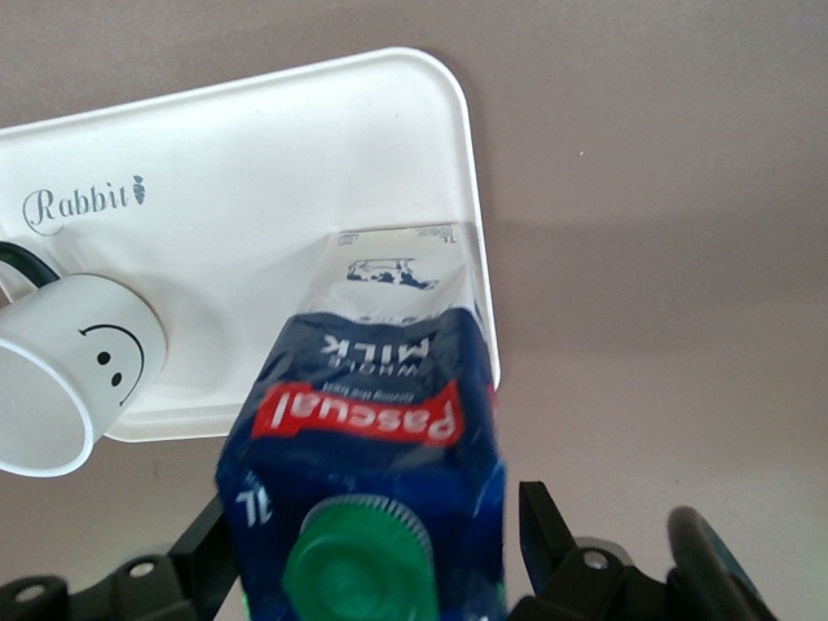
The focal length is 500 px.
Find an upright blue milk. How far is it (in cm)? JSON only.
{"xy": [369, 440], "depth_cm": 10.7}
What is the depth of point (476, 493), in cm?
9.8
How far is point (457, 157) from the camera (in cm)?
26.4
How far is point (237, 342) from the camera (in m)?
0.33
